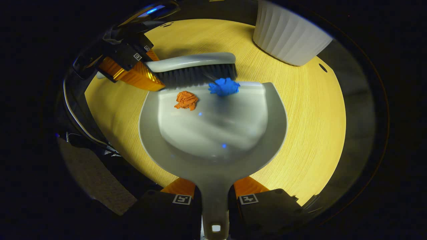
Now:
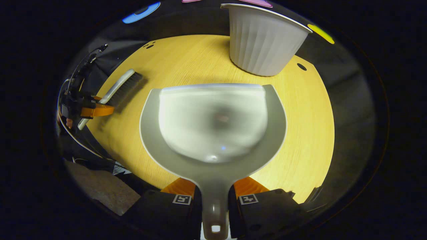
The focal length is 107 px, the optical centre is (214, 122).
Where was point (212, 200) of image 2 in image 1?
on the gripper
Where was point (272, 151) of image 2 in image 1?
on the gripper
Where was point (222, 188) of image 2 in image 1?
on the gripper
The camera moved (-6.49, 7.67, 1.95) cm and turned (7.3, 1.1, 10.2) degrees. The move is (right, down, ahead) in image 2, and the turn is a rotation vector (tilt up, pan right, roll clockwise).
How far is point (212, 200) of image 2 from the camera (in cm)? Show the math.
In image 1: it moves with the camera, so can't triangulate
Depth: about 7.3 cm
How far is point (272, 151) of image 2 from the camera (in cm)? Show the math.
In image 1: it moves with the camera, so can't triangulate
Depth: about 11.0 cm
